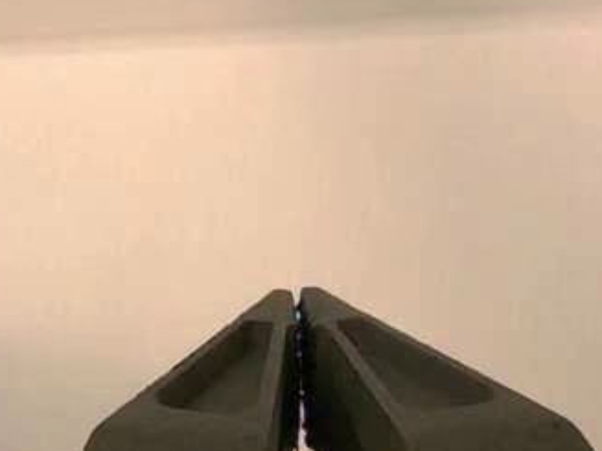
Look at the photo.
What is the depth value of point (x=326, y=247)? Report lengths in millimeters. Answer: 486 mm.
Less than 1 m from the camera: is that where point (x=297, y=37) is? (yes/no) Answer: yes
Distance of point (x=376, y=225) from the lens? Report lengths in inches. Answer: Approximately 19.4 in.
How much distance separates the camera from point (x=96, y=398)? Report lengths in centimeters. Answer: It's about 43.9 cm away.
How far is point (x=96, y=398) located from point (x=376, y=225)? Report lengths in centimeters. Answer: Just about 19.6 cm.
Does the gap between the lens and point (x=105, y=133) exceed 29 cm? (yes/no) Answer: yes
